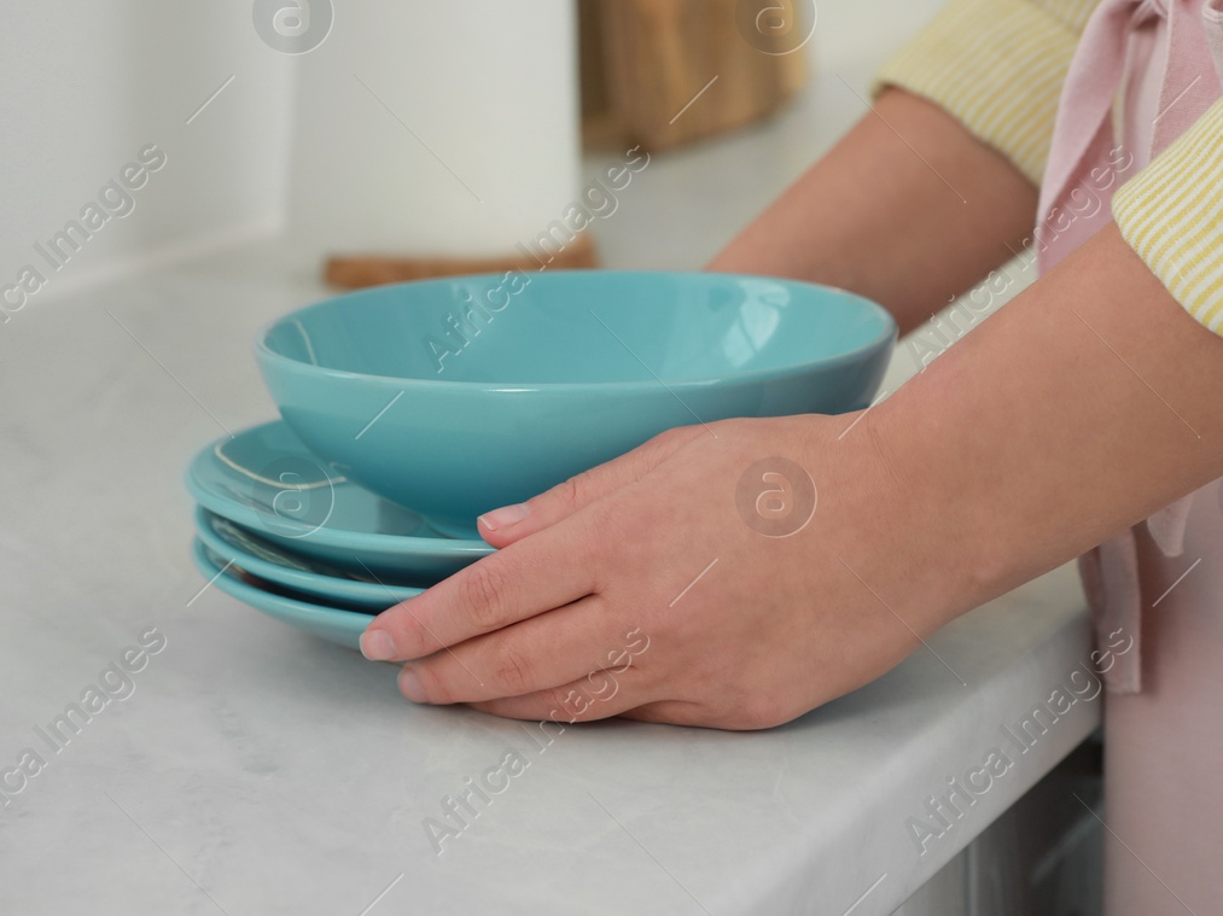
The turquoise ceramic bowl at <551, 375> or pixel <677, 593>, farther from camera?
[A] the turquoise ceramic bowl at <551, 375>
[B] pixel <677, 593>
A
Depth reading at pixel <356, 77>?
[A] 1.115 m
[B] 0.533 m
A
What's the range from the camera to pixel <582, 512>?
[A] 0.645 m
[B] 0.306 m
A
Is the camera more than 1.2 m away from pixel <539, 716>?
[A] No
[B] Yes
A
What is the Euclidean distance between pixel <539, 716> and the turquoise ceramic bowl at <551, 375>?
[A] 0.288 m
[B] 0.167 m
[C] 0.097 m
B
